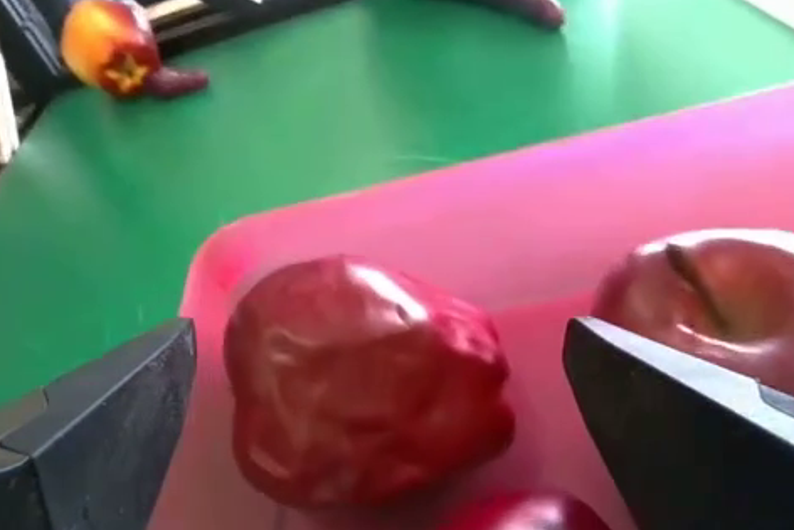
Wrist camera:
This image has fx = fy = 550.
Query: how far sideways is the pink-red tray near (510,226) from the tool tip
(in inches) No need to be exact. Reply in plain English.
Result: 2 inches to the right, roughly.
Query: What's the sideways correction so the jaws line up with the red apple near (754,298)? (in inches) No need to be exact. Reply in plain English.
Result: 3 inches to the right, more or less.
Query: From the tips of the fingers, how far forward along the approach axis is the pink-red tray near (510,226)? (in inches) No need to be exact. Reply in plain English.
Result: 4 inches ahead.
